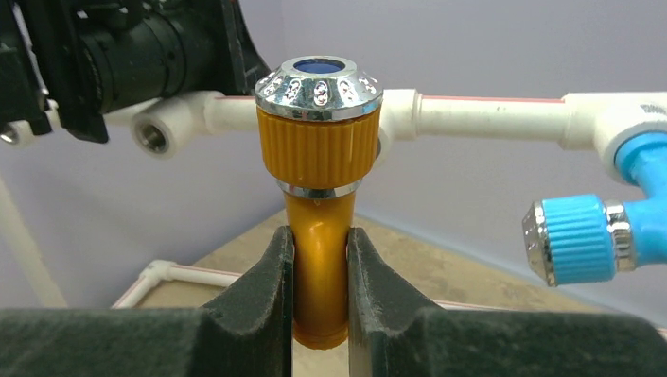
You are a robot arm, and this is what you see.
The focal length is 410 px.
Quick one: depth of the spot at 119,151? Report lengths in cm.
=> I'd say 64.1 cm.
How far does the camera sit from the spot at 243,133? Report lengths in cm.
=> The camera is 82.0 cm from the spot at 243,133.
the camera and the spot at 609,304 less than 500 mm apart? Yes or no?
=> no
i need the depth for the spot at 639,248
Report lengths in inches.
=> Depth: 6.1 in.
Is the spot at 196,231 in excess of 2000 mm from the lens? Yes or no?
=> no
